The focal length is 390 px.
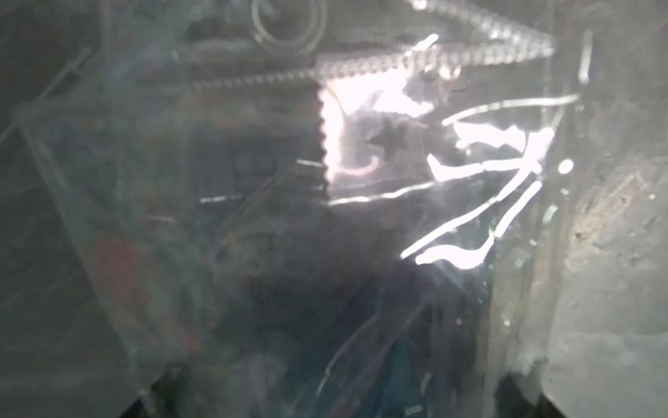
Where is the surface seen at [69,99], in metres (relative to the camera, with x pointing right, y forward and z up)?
(-0.083, 0.123, 0.033)

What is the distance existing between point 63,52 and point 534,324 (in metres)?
0.165

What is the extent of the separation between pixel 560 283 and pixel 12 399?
0.179 m

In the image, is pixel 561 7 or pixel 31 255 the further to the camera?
pixel 31 255

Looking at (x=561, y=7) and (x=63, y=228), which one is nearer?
(x=561, y=7)

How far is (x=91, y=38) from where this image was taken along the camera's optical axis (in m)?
0.120

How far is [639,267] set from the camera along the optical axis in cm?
11.2

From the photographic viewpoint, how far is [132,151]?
0.124 meters

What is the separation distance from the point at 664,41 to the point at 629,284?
6.6cm

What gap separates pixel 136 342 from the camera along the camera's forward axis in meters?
0.133

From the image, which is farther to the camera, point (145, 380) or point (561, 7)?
point (145, 380)

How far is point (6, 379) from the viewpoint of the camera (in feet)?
0.454

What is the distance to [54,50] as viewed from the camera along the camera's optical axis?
0.121 metres

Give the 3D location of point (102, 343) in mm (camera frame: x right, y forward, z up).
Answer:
(-74, 133, -40)

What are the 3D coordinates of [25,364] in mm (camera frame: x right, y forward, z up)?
(-101, 137, -47)

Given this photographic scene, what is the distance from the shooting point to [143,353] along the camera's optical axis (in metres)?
0.133

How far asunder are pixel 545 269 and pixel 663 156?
4.5 centimetres

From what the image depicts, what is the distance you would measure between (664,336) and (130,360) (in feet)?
0.540

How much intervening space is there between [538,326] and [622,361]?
0.026 meters

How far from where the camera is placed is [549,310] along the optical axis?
11.7cm

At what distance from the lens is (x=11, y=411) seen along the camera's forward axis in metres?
0.140
